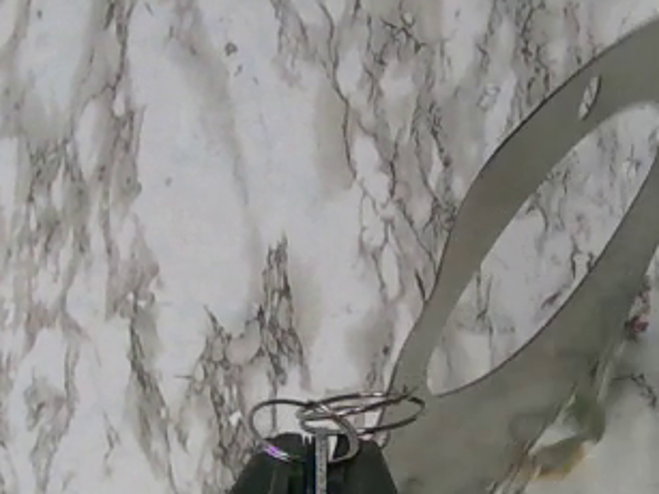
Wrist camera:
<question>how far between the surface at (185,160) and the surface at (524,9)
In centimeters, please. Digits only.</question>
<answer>18.8</answer>
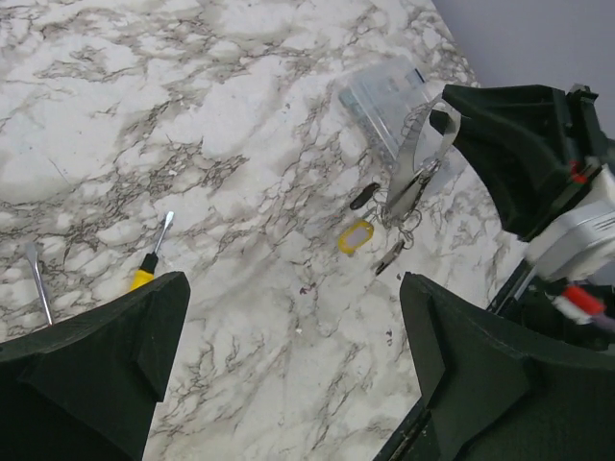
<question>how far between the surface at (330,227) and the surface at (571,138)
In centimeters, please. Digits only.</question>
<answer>28.8</answer>
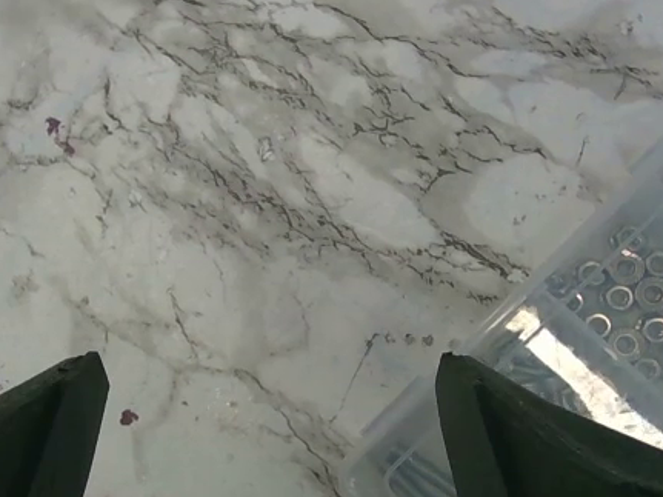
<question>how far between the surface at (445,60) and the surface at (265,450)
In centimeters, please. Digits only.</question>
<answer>18.8</answer>
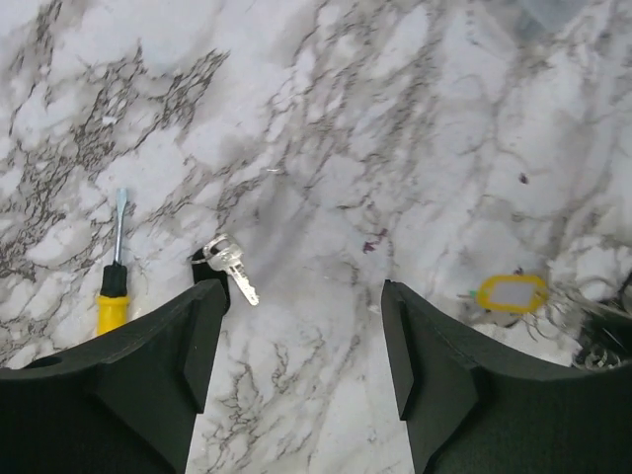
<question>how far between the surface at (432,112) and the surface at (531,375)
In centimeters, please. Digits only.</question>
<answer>28.1</answer>
